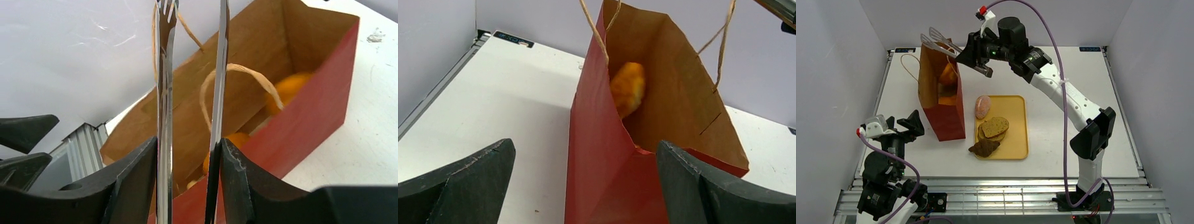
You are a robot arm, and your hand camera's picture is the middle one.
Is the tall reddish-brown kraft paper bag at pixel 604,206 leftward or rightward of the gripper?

Right.

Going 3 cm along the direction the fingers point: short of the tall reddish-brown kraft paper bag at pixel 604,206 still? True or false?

False.

